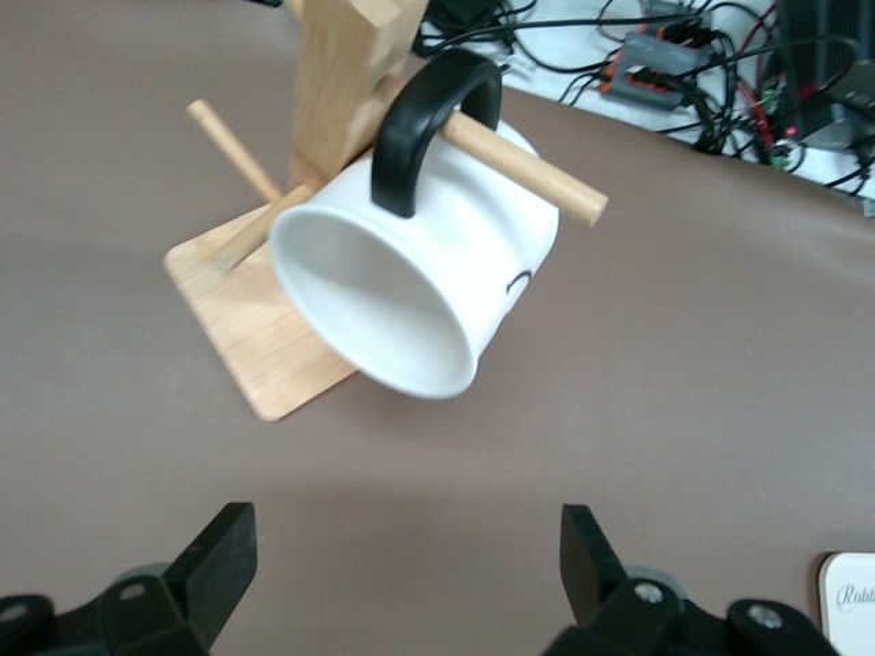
Horizontal alignment with the black handle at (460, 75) requires moving which way, left or right? Answer in a sentence.
Answer: To center on the black handle, the arm must translate right.
Would the gripper still be short of the cup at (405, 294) after advancing 30 mm in the direction it points?
Answer: Yes
Give me the range from the camera to the black handle. Use millimetres. Answer in a sentence.
Answer: The distance from the camera to the black handle comes out to 161 mm.
You're looking through the wrist camera. How would you move to aim straight at the cup (millimetres)? Answer in a sentence.
Answer: Lining up the fingers on the cup means moving them 5 mm left and 73 mm up.
From what the wrist cam shows, up or down to be dead-on the black handle? Answer in a sentence.
Answer: In the wrist camera image, pointing straight at the black handle requires the gripper to move up.
